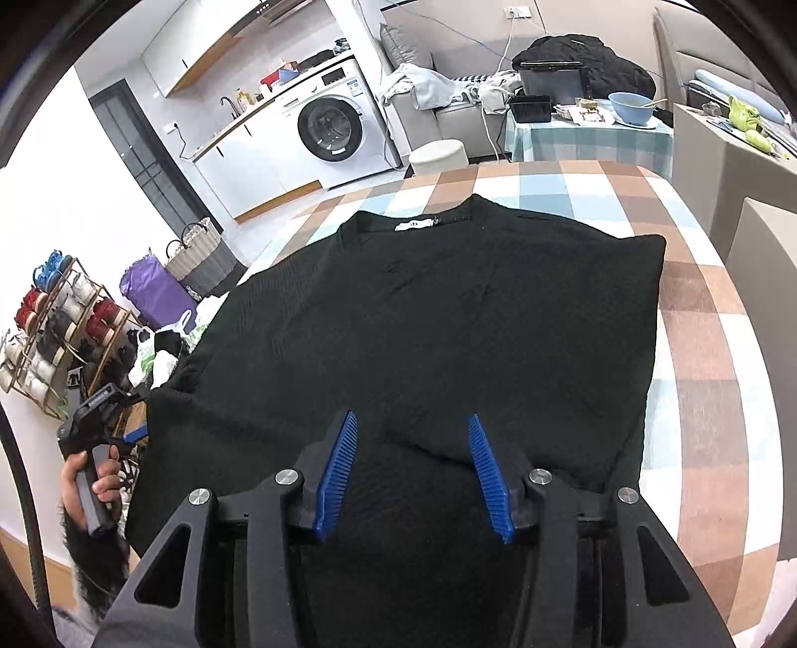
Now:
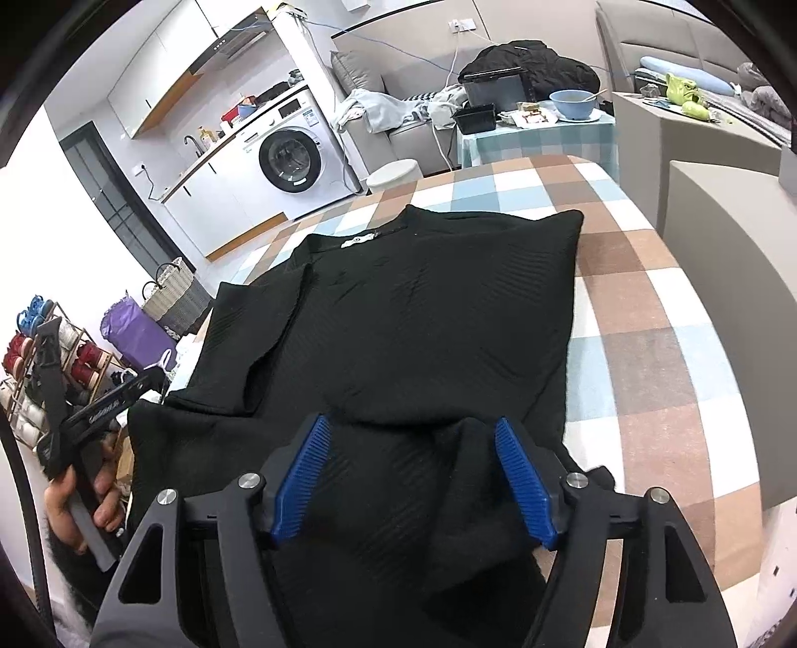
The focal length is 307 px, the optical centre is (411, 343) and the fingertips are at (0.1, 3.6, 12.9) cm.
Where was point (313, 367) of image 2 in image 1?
[360, 369]
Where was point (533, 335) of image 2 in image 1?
[617, 373]
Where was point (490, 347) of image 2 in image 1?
[572, 379]
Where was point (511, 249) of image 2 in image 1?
[592, 267]
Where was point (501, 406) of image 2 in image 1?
[580, 450]
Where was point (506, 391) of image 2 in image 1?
[587, 433]
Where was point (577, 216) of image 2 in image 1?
[660, 242]
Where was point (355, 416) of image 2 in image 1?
[412, 438]
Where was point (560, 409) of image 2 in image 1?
[639, 459]
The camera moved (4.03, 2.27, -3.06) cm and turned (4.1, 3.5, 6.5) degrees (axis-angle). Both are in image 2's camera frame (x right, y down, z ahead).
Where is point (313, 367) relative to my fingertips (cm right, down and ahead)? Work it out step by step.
Match in image 1: (360, 369)
Lens distortion: too large to triangulate
Depth by eye ≈ 27.4 cm
Right of the camera ≈ -9.2 cm
Down from the camera ≈ 2.2 cm
From the fingertips = (right, down, depth) − fingertips = (-9.2, 2.2, 27.4) − (0.1, 3.6, 12.9) = (-9.3, -1.4, 14.5) cm
Between the fingers? no
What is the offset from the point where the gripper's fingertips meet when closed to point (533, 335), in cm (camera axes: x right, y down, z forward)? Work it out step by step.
Match in image 1: (617, 373)
Lens distortion: too large to triangulate
Depth by eye ≈ 20.4 cm
Right of the camera ≈ 8.6 cm
Down from the camera ≈ -0.6 cm
From the fingertips = (right, down, depth) − fingertips = (8.6, -0.6, 20.4) − (0.1, 3.6, 12.9) = (8.5, -4.2, 7.5) cm
Between the fingers? no
